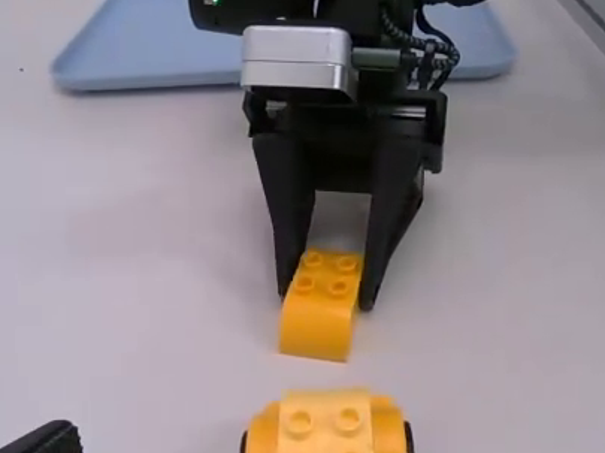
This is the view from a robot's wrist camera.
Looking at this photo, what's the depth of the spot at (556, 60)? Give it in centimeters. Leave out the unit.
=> 48.0
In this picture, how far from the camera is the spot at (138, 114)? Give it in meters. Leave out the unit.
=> 0.448
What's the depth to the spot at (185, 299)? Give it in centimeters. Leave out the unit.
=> 29.8
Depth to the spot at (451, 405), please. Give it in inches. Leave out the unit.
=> 9.4
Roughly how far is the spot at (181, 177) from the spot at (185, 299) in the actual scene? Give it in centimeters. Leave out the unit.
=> 10.8
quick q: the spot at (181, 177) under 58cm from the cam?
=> Yes
